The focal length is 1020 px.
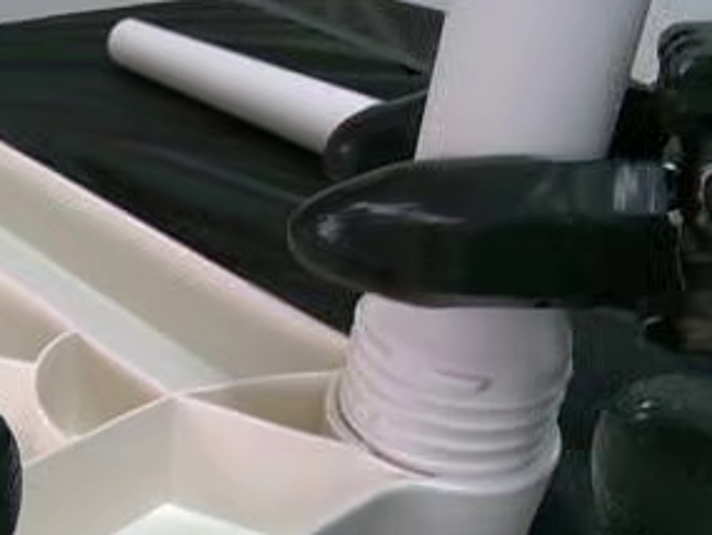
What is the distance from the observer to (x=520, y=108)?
188 millimetres

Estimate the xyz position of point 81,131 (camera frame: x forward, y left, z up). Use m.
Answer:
(0.406, 0.111, 0.055)

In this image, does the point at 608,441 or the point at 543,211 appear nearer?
the point at 608,441

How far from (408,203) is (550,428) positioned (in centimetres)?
6.2

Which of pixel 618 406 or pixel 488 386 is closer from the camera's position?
pixel 618 406

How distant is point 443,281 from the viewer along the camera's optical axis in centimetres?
17.8

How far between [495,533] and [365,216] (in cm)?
6.9

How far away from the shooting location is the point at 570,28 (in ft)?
0.601

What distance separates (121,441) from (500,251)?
81 millimetres

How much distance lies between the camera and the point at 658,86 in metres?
0.202

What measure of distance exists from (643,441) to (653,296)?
0.303 feet

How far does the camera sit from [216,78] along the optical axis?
450mm

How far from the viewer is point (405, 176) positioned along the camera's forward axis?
18.0 cm

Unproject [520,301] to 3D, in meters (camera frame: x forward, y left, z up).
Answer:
(0.181, -0.028, -0.006)

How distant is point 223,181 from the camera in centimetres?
37.7

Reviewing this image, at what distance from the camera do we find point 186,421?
0.204 meters

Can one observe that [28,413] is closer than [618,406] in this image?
No

